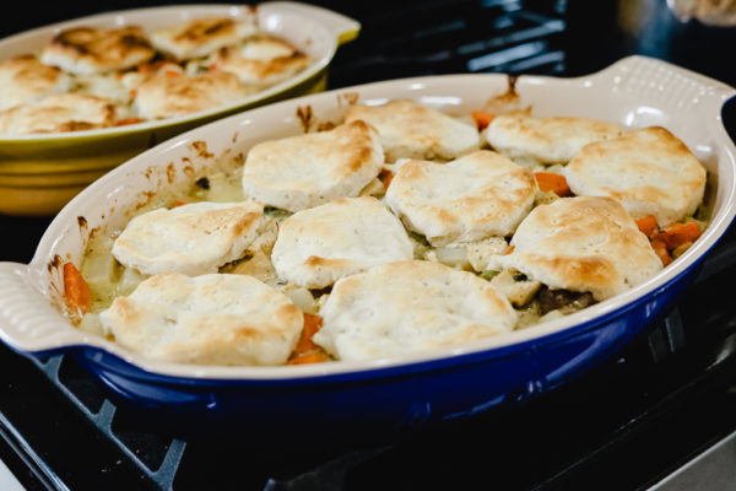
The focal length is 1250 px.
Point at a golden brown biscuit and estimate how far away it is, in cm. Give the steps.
Position in the image: (409, 309)
Endpoints: (325, 319), (507, 302)
Apparent size = sqrt((507 - 325)**2 + (319 - 302)**2) = 183 px
True size ~ 7.1 cm
Distance = focal length * true size / apparent size = 1250 * 7.1 / 183 = 48.5 cm
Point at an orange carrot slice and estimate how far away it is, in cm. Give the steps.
Position in the image: (76, 290)
Endpoints: (68, 263), (82, 314)
Apparent size = sqrt((82 - 68)**2 + (314 - 263)**2) = 53 px
True size ~ 2.3 cm
Distance = focal length * true size / apparent size = 1250 * 2.3 / 53 = 54.2 cm
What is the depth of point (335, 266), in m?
0.512
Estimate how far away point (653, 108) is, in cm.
64.9
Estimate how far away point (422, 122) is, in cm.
64.5
